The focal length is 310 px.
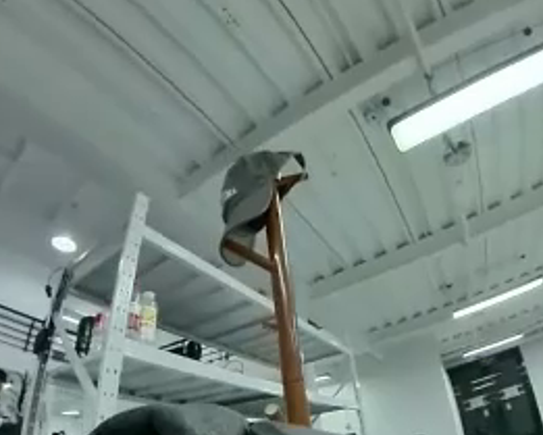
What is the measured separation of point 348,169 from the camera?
235.5cm

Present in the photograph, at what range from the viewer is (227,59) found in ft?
5.496

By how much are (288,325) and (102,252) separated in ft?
3.168

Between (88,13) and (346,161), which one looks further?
(346,161)

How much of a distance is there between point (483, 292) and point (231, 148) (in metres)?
4.225

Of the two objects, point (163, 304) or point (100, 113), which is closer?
point (163, 304)

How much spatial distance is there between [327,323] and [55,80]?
420.0 cm

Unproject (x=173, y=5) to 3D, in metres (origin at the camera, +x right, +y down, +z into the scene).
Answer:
(-0.459, -1.086, 1.415)

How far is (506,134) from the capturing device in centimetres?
217.7

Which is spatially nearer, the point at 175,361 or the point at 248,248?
the point at 248,248

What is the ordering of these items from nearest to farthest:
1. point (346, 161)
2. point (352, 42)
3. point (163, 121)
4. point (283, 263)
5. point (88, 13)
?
point (283, 263)
point (88, 13)
point (352, 42)
point (163, 121)
point (346, 161)

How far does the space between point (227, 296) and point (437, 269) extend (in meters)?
3.032

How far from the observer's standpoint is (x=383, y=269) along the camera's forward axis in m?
3.203

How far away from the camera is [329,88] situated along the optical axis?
1769mm

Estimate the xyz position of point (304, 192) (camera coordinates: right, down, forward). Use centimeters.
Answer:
(26.3, -19.8, 248.7)

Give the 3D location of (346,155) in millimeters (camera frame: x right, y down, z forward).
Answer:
(536, -451, 2254)

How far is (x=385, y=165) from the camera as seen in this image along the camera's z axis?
7.706 feet

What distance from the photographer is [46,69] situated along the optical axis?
1480mm

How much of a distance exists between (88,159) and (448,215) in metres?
3.068

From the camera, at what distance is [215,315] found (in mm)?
1575

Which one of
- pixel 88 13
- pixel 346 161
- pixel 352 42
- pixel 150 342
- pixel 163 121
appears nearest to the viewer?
pixel 150 342

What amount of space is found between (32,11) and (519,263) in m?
5.320

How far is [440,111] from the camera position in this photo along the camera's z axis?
5.199 feet
